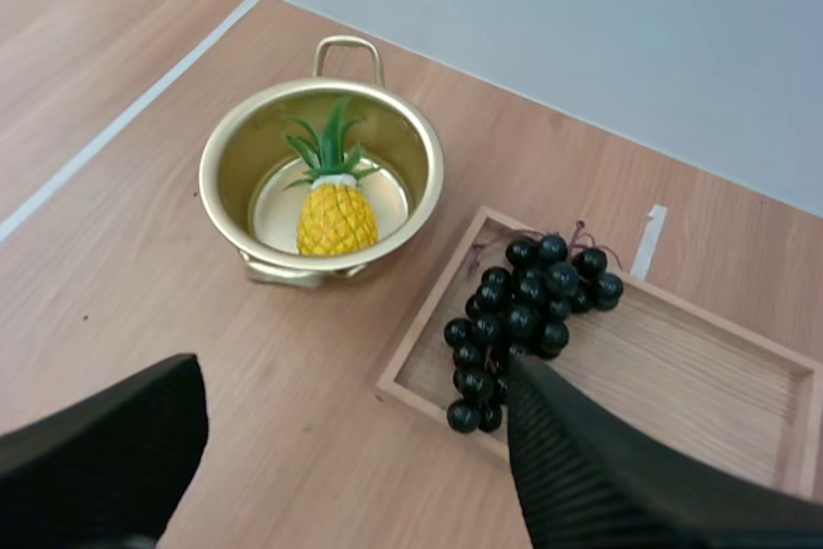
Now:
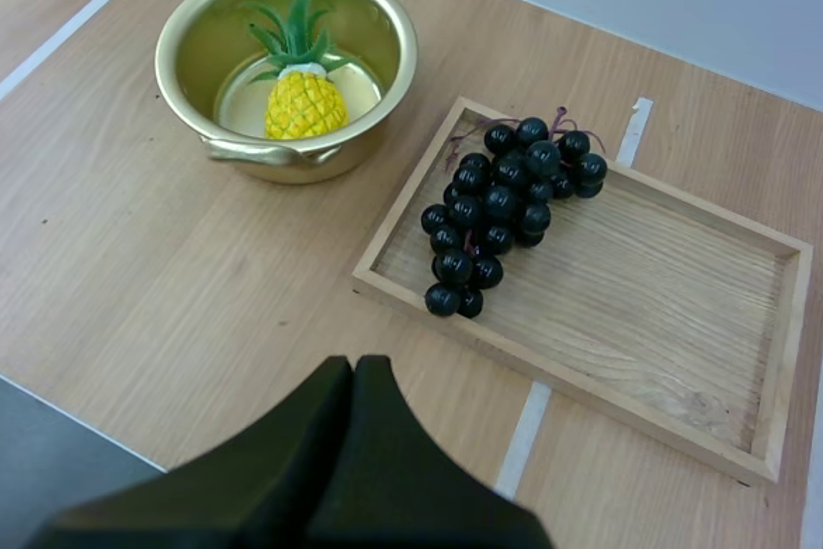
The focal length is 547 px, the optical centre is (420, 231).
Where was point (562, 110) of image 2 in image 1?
[580, 224]
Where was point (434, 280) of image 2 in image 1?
[456, 394]
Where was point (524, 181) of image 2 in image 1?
[544, 299]
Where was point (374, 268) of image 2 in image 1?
[397, 379]
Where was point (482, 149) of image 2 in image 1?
[503, 260]
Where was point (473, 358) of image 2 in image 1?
[492, 471]
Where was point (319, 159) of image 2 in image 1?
[349, 274]
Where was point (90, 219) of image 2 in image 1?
[128, 317]
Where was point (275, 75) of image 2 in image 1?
[309, 183]
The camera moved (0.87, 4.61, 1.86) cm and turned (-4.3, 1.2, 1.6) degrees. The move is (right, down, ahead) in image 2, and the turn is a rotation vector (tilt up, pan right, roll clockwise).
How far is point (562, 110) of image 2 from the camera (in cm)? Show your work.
Same point in image 1: (580, 224)
Lens distortion: small
Without the rotation = (580, 224) rotated by (4.3, -1.2, -1.6) degrees = (567, 179)
Shift in y = 179 - 110 = 69 px
Pixels from centre = 179 - 231 = -52 px
Depth = (focal length * move down - pixels from centre * move ahead) / shift = (547 * 4.61 - (-52) * 1.86) / 69 = (2521.67 - (-96.72)) / 69 = 2618.39 / 69 = 37.9 cm
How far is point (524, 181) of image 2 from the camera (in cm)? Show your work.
Same point in image 1: (544, 299)
Lens distortion: small
Without the rotation = (544, 299) rotated by (4.3, -1.2, -1.6) degrees = (533, 254)
Shift in y = 254 - 181 = 73 px
Pixels from centre = 254 - 231 = 23 px
Depth = (focal length * move down - pixels from centre * move ahead) / shift = (547 * 4.61 - 23 * 1.86) / 73 = (2521.67 - 42.78) / 73 = 2478.89 / 73 = 34.0 cm
